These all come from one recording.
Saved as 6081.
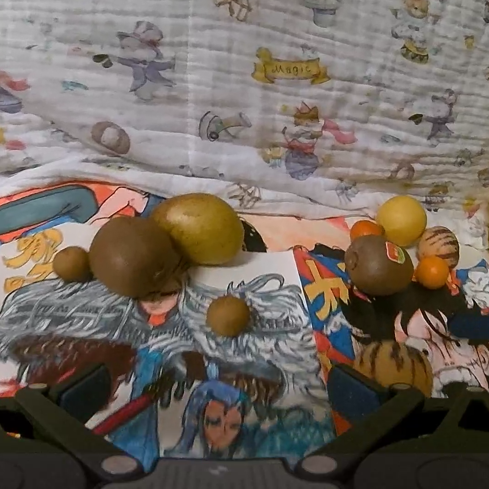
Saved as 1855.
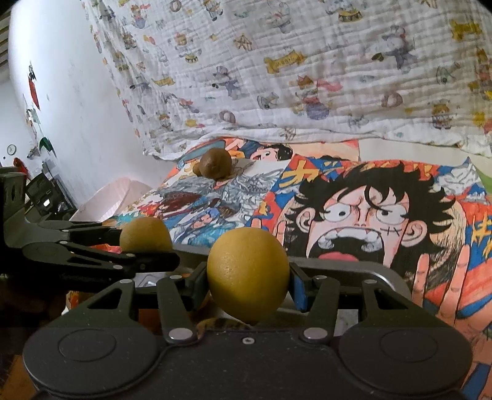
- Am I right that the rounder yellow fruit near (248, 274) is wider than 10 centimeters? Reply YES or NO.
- NO
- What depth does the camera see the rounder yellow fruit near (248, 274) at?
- 11.3 centimeters
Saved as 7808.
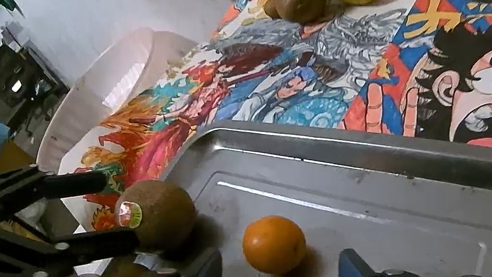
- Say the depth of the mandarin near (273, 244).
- 18.5 centimeters
